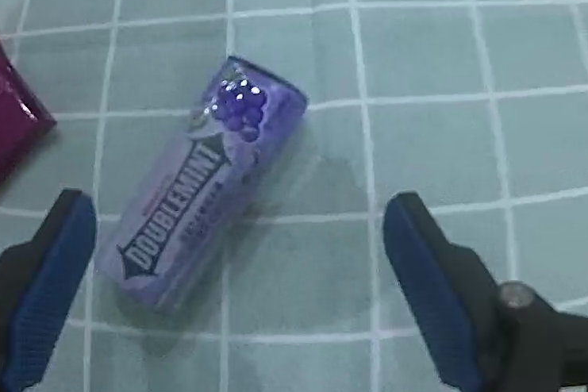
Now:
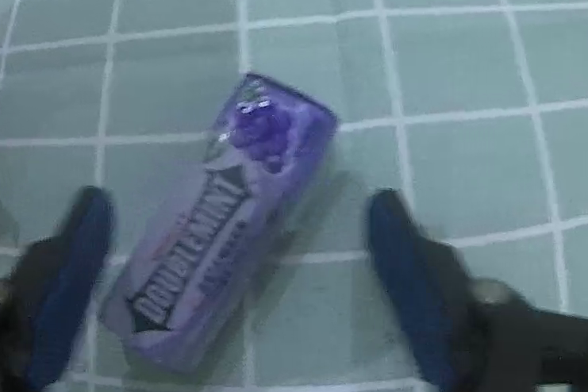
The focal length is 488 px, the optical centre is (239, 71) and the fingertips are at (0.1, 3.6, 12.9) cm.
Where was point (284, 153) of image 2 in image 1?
[258, 125]
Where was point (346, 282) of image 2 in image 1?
[314, 242]
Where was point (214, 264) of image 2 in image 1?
[195, 219]
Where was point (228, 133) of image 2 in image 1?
[210, 108]
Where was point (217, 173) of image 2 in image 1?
[199, 141]
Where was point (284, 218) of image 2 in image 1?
[257, 182]
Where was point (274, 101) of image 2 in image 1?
[251, 81]
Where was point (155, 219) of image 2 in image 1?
[146, 181]
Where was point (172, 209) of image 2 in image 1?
[160, 171]
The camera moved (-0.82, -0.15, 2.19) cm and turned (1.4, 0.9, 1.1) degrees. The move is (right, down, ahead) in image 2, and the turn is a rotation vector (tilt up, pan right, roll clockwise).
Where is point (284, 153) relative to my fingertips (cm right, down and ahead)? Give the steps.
Match in image 1: (258, 125)
Lens distortion: small
Corrected for the turn = (258, 125) rotated by (-1.4, -0.9, -1.1) degrees = (252, 137)
Disparity in x = 252 - 284 = -32 px
Pixels from centre = 252 - 239 = 13 px
Depth = (focal length × move right - pixels from centre × move ahead) / disparity = (488 × (-0.82) - 13 × 2.19) / (-32) = (-400.16 - 28.47) / (-32) = -428.63 / (-32) = 13.4 cm
Right of the camera = (x - centre x) × depth / focal length = (284 - 239) × 13.4 / 488 = 1.2 cm
Down from the camera = (y - centre y) × depth / focal length = (153 - 71) × 13.4 / 488 = 2.3 cm
From the fingertips = (right, down, depth) - fingertips = (1.2, 2.3, 13.4) - (0.1, 3.6, 12.9) = (1.1, -1.3, 0.5) cm
Between the fingers? maybe
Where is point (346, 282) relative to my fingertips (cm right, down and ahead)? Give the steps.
Match in image 1: (314, 242)
Lens distortion: too large to triangulate
Estimated depth ≈ 12.8 cm
Right of the camera ≈ 3.1 cm
Down from the camera ≈ 6.0 cm
From the fingertips = (right, down, depth) - fingertips = (3.1, 6.0, 12.8) - (0.1, 3.6, 12.9) = (3.0, 2.4, -0.1) cm
Between the fingers? no
